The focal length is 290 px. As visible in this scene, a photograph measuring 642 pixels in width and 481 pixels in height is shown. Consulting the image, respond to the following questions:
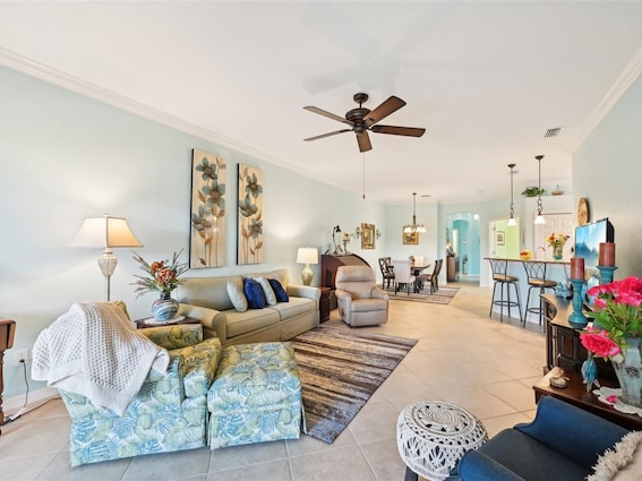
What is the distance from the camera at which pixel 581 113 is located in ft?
10.0

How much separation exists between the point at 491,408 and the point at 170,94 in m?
4.02

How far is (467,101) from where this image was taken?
2.87m

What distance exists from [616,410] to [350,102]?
293 cm

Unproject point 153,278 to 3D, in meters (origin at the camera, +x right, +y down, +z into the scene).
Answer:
(-1.64, 0.38, 2.98)

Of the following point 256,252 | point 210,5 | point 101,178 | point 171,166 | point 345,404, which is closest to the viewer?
point 210,5

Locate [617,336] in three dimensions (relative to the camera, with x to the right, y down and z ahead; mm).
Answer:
(1312, 425, 1230)

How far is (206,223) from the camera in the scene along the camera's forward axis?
385cm

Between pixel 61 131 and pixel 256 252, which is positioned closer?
pixel 61 131

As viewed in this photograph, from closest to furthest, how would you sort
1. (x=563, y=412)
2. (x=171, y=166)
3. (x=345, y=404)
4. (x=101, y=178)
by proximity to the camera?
(x=563, y=412) → (x=345, y=404) → (x=101, y=178) → (x=171, y=166)

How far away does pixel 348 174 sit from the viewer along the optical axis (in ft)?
19.9

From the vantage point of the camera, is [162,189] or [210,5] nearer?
[210,5]

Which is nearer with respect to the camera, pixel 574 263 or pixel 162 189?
pixel 574 263

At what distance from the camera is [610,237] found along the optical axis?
205 cm

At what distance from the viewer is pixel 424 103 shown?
295 centimetres

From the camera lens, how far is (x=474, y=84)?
2562 millimetres

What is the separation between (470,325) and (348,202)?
4.16 metres

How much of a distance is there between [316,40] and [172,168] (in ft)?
7.56

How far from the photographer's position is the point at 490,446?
120 centimetres

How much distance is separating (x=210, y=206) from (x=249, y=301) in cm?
134

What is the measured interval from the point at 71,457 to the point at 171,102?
297 cm

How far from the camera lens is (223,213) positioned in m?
4.06

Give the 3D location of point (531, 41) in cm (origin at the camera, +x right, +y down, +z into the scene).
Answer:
(149, -141, 200)
